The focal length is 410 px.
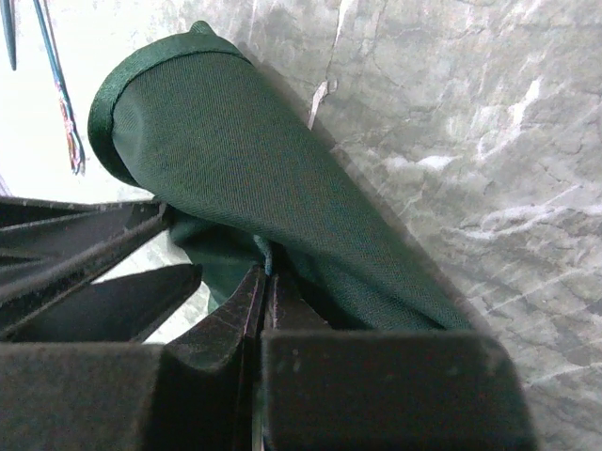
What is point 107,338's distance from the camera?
0.431 feet

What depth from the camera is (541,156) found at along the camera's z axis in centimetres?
8.6

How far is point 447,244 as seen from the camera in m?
0.106

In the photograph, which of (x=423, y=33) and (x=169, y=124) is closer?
(x=423, y=33)

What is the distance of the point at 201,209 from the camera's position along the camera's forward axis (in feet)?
0.389

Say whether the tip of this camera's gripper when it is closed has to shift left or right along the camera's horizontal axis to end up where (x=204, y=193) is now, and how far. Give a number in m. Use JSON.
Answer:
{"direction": "left", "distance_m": 0.018}

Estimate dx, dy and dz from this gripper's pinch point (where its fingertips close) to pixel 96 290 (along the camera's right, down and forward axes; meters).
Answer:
(-0.066, 0.006, 0.000)

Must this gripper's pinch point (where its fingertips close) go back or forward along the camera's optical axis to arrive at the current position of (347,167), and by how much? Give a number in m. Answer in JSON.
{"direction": "back", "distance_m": 0.027}

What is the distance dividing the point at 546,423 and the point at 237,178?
0.331 feet

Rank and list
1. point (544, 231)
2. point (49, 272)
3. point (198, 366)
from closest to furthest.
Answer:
point (198, 366), point (544, 231), point (49, 272)

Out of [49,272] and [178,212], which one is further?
[178,212]

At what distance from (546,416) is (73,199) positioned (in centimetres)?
34.0

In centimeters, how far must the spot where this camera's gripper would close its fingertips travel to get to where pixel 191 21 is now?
10.3

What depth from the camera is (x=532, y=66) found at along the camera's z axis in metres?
0.083

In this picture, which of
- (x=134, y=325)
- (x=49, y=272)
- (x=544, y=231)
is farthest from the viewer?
(x=134, y=325)

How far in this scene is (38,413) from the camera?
30mm

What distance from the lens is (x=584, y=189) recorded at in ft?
0.270

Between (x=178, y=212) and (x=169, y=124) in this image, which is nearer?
(x=169, y=124)

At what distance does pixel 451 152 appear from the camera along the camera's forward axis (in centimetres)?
9.9

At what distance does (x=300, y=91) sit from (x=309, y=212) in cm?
4.1

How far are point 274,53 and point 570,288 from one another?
104 mm

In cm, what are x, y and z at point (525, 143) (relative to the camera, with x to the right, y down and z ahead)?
(4.8, -1.7, 8.7)

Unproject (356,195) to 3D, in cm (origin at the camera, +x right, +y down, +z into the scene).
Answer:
(1.5, -0.8, 11.4)

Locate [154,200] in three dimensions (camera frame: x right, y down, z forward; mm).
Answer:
(-48, -8, 131)

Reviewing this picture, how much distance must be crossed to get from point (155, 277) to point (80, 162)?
184 mm

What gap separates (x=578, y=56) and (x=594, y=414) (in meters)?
0.077

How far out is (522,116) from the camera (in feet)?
0.284
